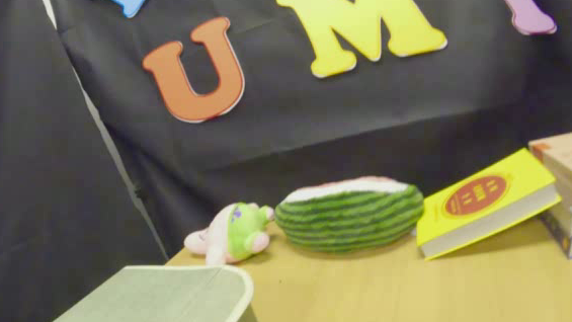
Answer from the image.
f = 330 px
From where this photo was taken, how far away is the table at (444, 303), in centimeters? approximately 37.9 centimeters
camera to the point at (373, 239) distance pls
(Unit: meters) approximately 0.562 meters
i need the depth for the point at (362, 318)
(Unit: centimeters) approximately 41.5 centimeters
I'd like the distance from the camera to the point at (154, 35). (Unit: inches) approximately 32.9 inches
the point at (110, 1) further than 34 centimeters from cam yes
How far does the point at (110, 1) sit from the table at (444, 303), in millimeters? approximately 1209 millimeters
